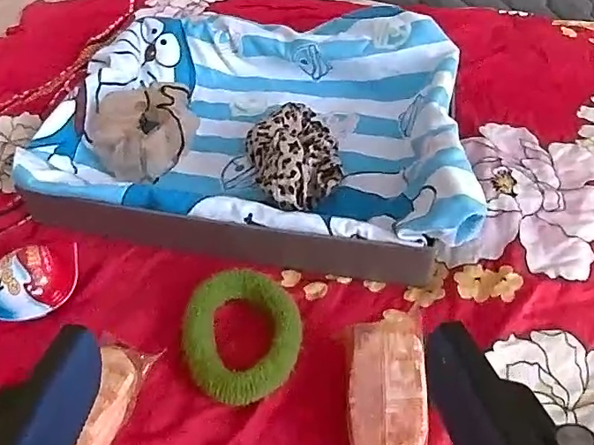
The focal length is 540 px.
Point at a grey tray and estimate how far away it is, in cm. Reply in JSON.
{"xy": [237, 239], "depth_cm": 33.8}
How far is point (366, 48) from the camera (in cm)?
44.9
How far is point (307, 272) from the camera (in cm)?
34.0
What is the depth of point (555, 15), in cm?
60.6
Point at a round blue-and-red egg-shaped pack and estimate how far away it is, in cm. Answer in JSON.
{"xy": [30, 270], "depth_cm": 31.9}
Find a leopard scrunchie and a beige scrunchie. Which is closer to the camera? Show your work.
Leopard scrunchie: pixel (295, 155), depth ~ 34.8 cm
Beige scrunchie: pixel (138, 138), depth ~ 40.9 cm
Comparison: 34.8 < 40.9
Closer: leopard scrunchie
